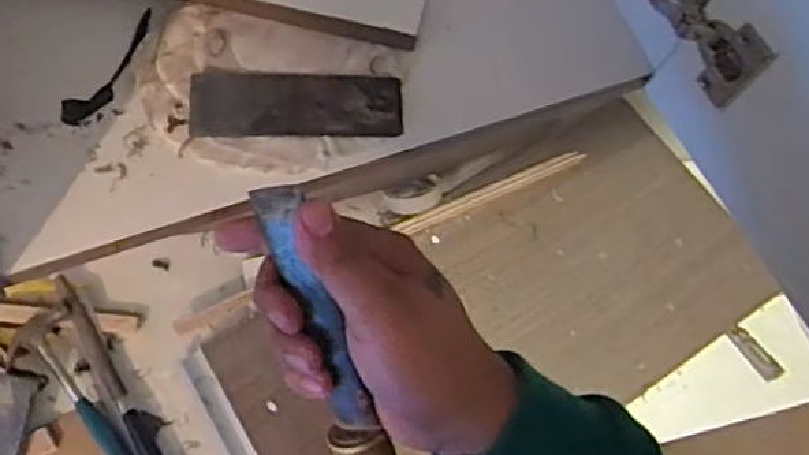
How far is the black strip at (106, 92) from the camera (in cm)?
51.7
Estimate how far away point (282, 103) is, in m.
0.50
